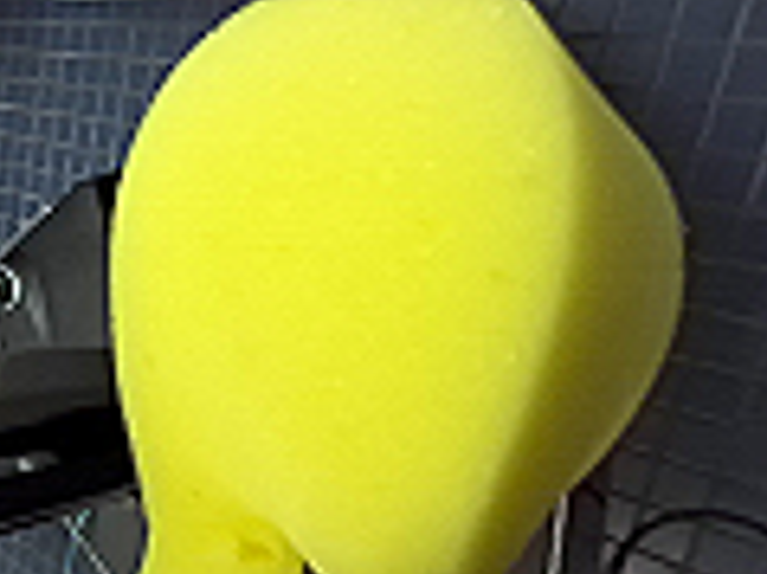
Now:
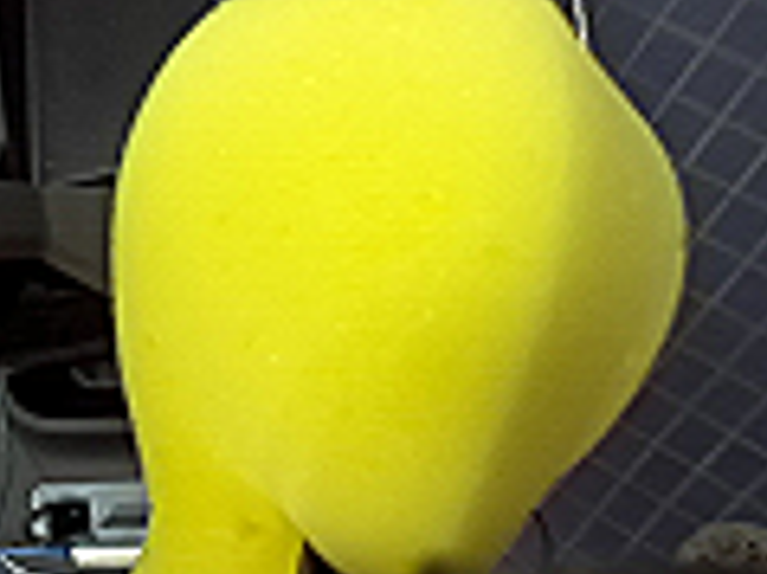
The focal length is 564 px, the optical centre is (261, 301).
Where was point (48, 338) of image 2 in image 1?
hidden
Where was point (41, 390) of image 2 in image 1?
hidden
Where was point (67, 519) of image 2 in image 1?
out of view
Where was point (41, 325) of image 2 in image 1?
hidden
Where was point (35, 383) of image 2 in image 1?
hidden
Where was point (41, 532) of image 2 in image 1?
out of view
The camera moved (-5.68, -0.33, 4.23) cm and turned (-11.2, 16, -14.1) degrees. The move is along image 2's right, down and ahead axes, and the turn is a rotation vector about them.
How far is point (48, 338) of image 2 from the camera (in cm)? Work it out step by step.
Match in image 1: hidden, so can't triangulate
Depth by eye ≈ 24.7 cm
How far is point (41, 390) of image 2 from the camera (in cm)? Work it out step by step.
Match in image 1: hidden, so can't triangulate
Depth by eye ≈ 45.0 cm
